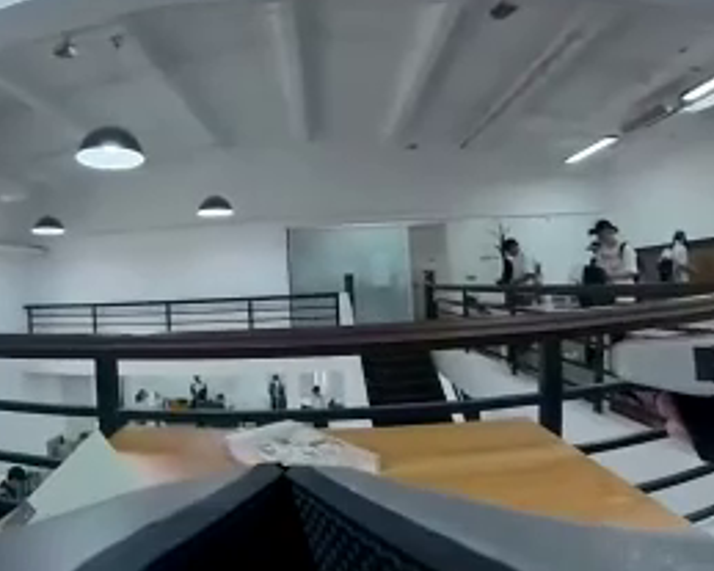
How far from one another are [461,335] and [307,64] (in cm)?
447.7

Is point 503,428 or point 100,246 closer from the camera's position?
point 503,428

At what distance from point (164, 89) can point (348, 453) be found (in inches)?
194.87

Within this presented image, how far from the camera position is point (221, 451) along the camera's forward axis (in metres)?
0.842

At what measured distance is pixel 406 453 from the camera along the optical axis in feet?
2.771

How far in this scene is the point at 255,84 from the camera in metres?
4.773

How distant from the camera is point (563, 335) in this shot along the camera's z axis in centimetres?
115.4

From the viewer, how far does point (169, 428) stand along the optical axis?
95.5 centimetres

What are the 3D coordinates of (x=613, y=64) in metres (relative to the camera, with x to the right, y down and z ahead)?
(3.184, -2.579, 4.349)

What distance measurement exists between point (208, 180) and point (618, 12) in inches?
255.31

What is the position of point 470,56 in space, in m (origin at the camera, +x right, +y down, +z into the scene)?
(1.396, -2.655, 4.469)

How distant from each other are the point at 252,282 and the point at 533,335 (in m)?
6.568

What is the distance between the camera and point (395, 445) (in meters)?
0.890

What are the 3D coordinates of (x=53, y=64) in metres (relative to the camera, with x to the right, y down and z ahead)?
(-3.073, -2.298, 3.216)

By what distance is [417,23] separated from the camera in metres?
3.902

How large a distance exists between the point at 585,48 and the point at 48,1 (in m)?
5.042

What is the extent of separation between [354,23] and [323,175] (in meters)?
3.631

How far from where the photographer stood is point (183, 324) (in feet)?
23.008

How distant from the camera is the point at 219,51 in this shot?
390.9cm
